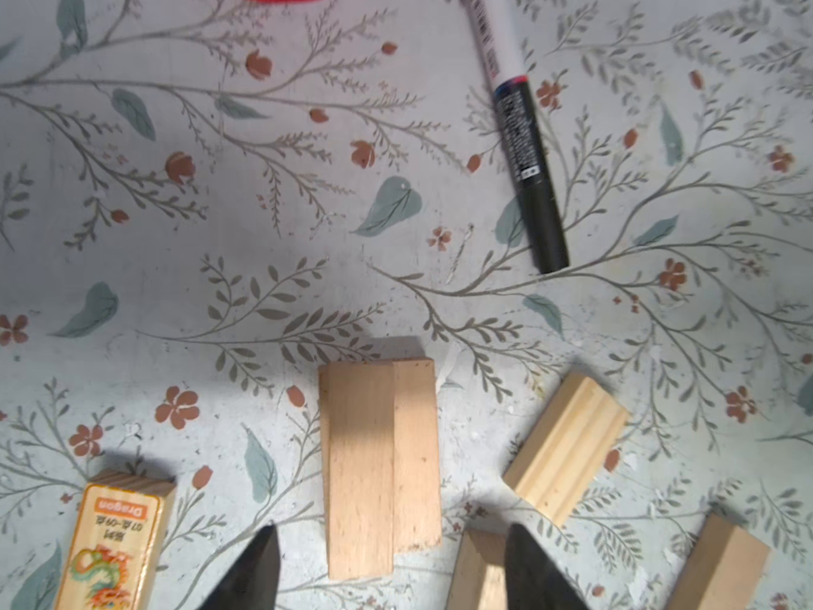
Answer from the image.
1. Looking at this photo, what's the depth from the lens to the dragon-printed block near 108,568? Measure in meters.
Approximately 0.152 meters.
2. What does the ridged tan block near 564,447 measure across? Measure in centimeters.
Approximately 3.4 centimeters.
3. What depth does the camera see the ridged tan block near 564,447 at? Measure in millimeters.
Approximately 183 millimeters.
